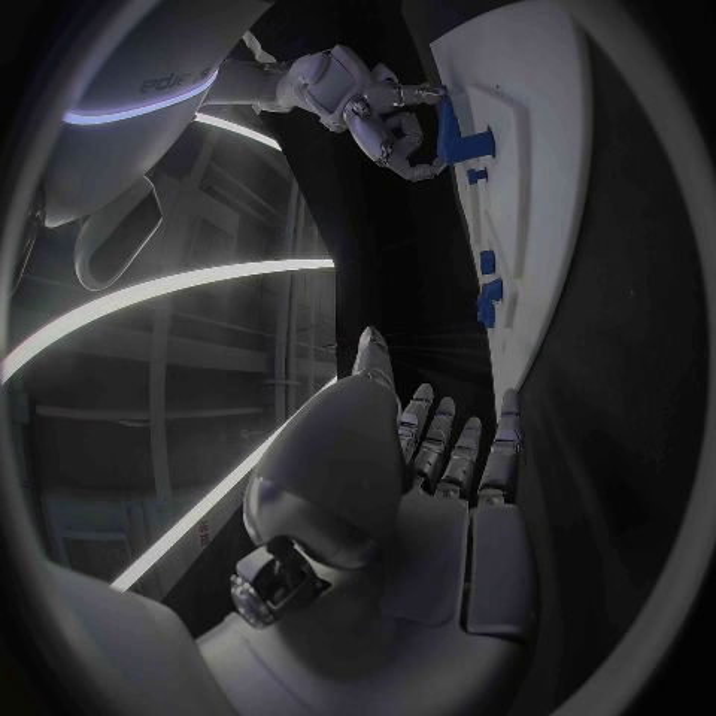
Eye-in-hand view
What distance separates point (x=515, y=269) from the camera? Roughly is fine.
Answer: around 111 mm
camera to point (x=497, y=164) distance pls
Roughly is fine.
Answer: around 94 mm
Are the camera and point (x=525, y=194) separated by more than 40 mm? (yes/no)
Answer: yes
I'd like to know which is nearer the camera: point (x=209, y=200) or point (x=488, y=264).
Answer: point (x=488, y=264)
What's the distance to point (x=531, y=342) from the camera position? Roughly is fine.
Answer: around 108 mm
